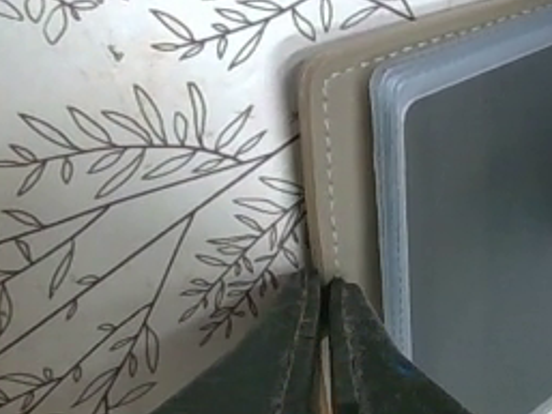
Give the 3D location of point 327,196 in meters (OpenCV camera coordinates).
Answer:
(0.009, -0.002, 0.141)

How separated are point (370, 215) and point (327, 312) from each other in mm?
18

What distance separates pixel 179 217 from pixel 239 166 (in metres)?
0.01

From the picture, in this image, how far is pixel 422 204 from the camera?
14.7 centimetres

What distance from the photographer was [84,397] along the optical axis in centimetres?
13.9

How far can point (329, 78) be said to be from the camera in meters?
0.13

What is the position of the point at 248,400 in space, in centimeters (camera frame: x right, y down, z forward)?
(-0.3, 2.1, 9.1)

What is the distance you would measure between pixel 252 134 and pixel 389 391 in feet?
0.18

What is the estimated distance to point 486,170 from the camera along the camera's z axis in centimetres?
15.3

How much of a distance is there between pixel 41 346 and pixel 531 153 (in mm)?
94

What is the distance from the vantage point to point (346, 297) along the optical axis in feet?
0.45

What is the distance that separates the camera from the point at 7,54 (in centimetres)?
11.3

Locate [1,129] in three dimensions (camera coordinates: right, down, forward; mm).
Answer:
(-37, -10, 116)

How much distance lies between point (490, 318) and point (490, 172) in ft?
0.11

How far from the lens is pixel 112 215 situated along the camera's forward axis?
0.13 meters

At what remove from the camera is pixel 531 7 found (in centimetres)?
14.9

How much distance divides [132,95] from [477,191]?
67mm

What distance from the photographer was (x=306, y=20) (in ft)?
0.43
